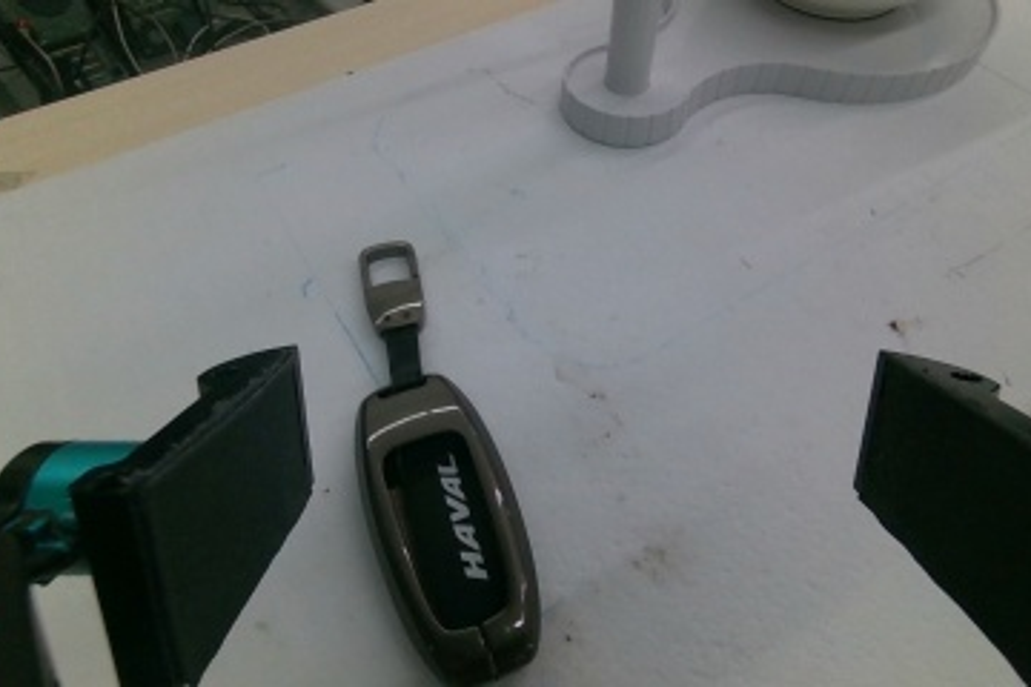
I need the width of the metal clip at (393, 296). That'd be about 0.8 in.
